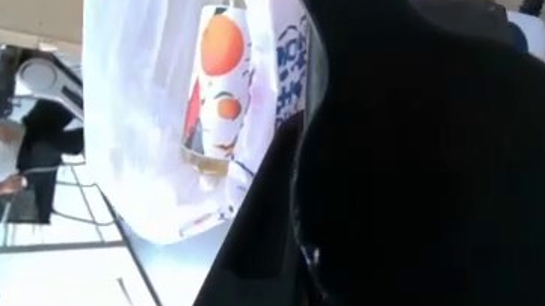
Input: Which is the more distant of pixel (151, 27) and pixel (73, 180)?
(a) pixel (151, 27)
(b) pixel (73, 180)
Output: b
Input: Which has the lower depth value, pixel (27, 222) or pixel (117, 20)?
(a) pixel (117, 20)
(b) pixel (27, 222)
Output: a
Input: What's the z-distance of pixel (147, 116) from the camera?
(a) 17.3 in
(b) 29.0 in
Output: a
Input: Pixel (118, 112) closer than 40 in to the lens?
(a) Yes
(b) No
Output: a
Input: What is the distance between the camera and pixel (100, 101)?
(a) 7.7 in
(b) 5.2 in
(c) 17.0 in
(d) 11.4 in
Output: c
